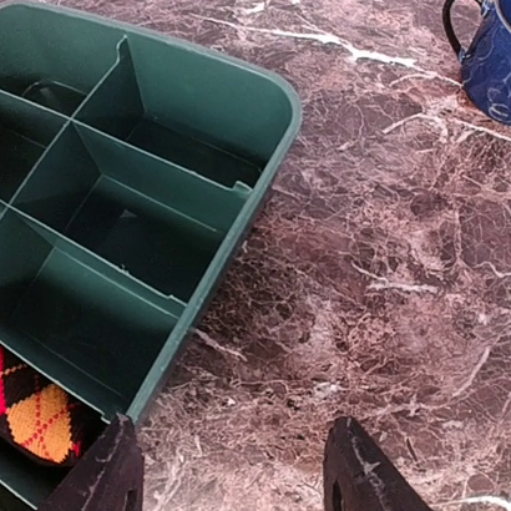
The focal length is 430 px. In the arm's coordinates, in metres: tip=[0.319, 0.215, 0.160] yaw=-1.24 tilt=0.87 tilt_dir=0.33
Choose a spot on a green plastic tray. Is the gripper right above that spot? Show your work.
Green plastic tray: pixel (70, 182)
Spot straight below the gripper: (233, 442)
Gap right in the image ≈ -0.100 m
Gap up in the image ≈ 0.149 m
Image right, in the arm's axes = (cos(yaw), sin(yaw)) = (cos(-1.24), sin(-1.24)) = (0.325, -0.946)
Image up, in the arm's axes = (-sin(yaw), cos(yaw)) = (0.946, 0.325)
Move = gap right × image right + gap up × image up = -0.100 × (0.325, -0.946) + 0.149 × (0.946, 0.325) = (0.108, 0.143) m
Goal = tip + move = (0.319, 0.215) + (0.108, 0.143) = (0.427, 0.358) m
Distance to move = √(0.108² + 0.143²) = 0.179 m
Lined up (within 0.02 m)? 0.179 ≥ 0.02, so no
